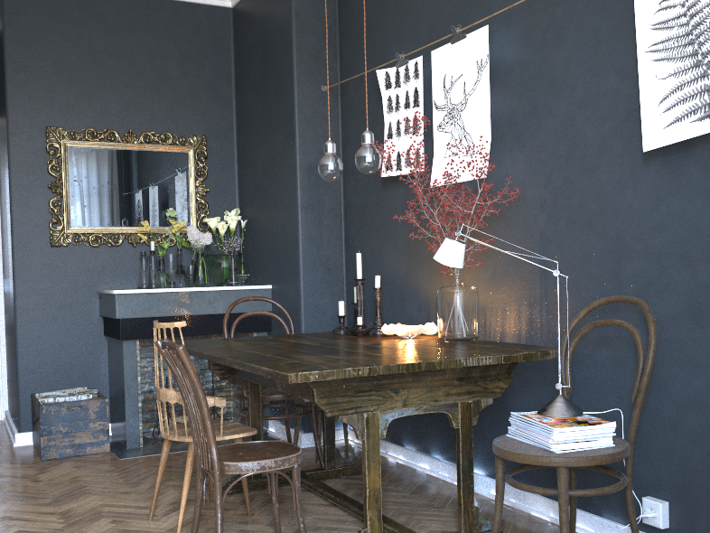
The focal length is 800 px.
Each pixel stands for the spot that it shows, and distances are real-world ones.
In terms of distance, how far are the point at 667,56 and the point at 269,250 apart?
3155 mm

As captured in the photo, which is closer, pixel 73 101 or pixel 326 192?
pixel 326 192

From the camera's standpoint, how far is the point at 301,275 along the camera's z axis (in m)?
4.80

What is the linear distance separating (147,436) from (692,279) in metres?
3.74

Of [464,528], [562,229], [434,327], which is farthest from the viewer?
[434,327]

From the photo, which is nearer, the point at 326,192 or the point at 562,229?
the point at 562,229

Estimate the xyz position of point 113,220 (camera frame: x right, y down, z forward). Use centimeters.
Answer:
(-160, -30, 537)

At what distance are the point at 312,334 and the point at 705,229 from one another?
2063 millimetres

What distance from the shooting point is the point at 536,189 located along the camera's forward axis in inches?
130

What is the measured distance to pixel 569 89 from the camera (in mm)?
3110

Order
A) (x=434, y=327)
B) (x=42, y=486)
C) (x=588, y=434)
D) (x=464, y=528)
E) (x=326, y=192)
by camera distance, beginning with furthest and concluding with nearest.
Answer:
1. (x=326, y=192)
2. (x=42, y=486)
3. (x=434, y=327)
4. (x=464, y=528)
5. (x=588, y=434)

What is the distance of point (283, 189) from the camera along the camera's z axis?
197 inches

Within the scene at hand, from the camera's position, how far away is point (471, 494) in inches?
115

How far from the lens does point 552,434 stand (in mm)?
2448

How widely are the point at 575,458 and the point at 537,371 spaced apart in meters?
0.95

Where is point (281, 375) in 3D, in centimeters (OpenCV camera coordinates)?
(-23, 34, 247)

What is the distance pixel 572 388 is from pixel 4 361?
4.73 m

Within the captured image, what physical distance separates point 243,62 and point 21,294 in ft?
7.02

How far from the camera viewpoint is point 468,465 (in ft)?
9.58

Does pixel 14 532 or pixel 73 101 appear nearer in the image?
pixel 14 532

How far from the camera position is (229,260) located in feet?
17.5

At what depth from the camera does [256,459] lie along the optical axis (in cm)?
272

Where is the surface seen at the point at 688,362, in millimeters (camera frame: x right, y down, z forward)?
(1103, 318, 2611)
